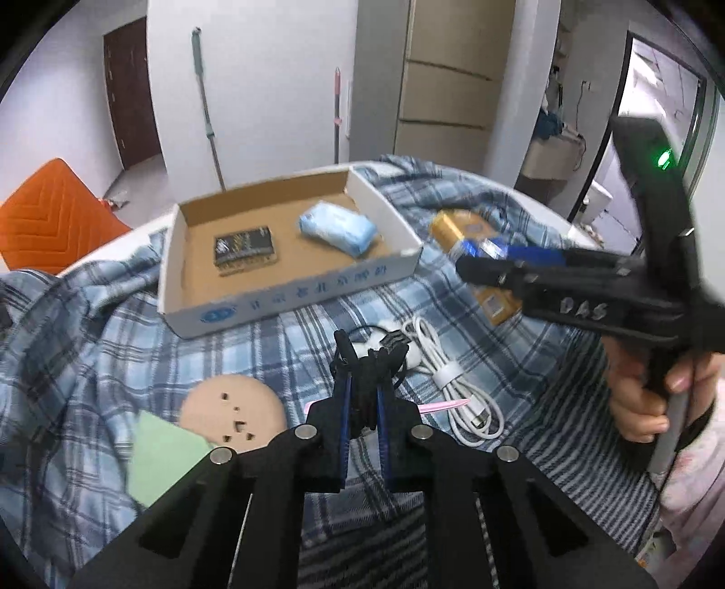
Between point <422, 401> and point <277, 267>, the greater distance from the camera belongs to point <277, 267>.
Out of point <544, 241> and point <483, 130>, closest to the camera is point <544, 241>.
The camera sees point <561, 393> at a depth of 17 cm.
